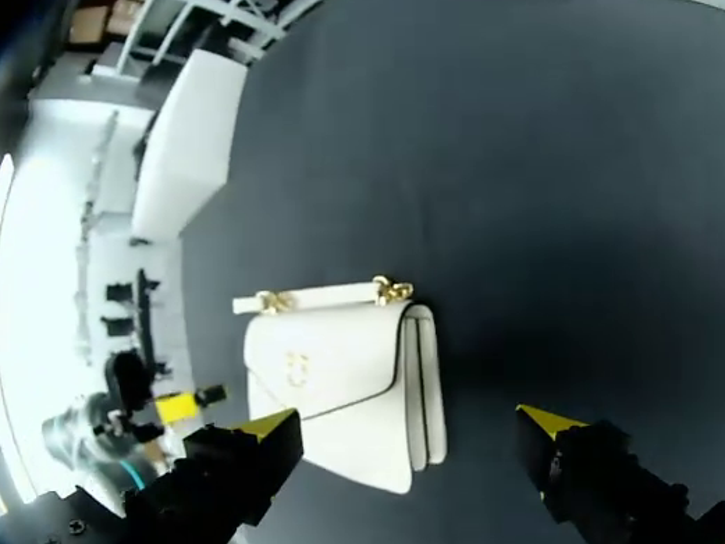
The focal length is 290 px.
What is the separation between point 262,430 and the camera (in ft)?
0.254

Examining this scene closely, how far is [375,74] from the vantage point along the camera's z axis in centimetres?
27.5

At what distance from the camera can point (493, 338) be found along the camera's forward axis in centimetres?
18.4

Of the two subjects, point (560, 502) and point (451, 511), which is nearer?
point (560, 502)

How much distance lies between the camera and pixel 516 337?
0.173m

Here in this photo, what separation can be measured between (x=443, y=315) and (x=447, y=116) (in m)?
0.166

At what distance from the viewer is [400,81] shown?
25.3 centimetres

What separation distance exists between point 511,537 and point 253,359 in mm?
295

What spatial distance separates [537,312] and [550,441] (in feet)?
0.389

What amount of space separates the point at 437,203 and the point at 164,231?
725 millimetres

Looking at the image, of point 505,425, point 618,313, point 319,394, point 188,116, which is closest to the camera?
point 618,313

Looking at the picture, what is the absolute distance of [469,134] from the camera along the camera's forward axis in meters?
0.204

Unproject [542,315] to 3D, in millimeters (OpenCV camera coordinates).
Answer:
(115, 26, 164)

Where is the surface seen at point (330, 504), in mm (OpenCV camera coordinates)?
(-52, 284, 282)

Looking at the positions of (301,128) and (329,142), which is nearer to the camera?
(329,142)

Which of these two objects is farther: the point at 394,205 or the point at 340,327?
the point at 394,205

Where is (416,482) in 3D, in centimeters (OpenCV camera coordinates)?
(4.2, 18.6, 21.0)

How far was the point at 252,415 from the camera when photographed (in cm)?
27.7

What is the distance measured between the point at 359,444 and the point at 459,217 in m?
0.181

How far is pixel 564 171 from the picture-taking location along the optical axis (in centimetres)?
15.8

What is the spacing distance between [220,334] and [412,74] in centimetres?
47.0

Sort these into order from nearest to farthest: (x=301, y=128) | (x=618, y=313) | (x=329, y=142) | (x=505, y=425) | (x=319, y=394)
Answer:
(x=618, y=313) < (x=505, y=425) < (x=319, y=394) < (x=329, y=142) < (x=301, y=128)

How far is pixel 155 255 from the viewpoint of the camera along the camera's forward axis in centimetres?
134.6
